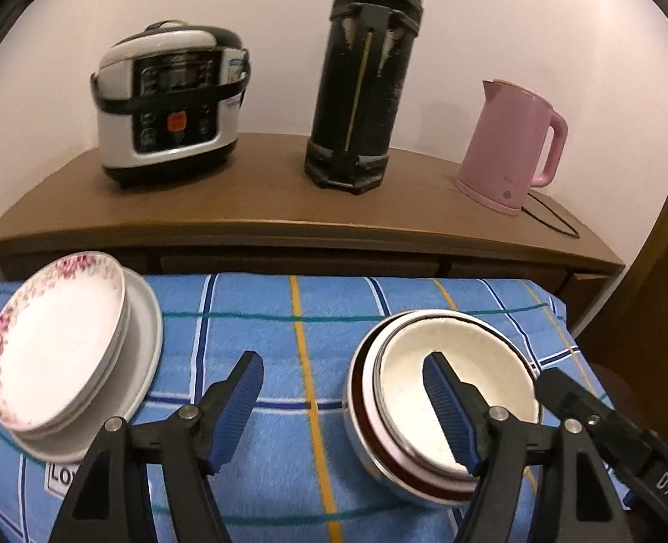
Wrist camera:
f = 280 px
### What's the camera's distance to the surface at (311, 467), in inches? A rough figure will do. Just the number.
5

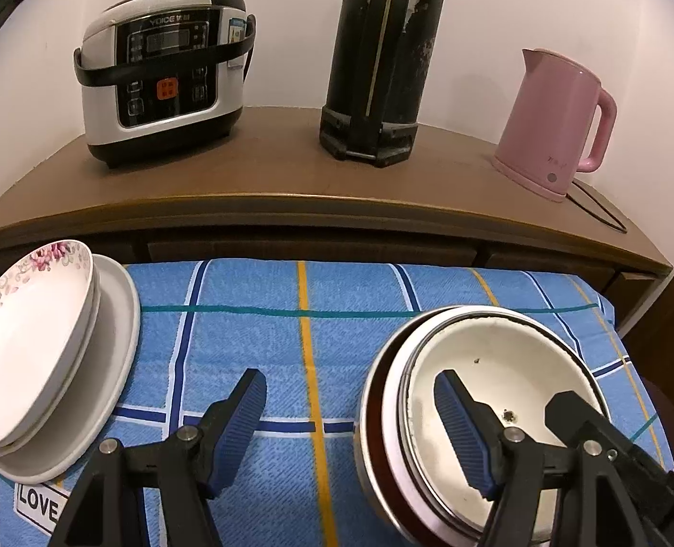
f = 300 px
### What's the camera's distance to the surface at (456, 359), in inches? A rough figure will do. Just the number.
5

